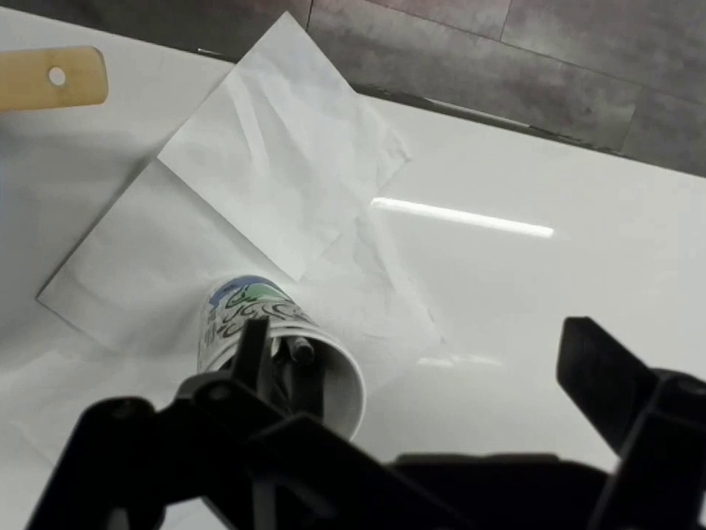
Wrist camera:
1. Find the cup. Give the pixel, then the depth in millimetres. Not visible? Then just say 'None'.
(x=235, y=309), 302 mm
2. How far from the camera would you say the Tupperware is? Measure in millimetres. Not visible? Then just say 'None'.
None
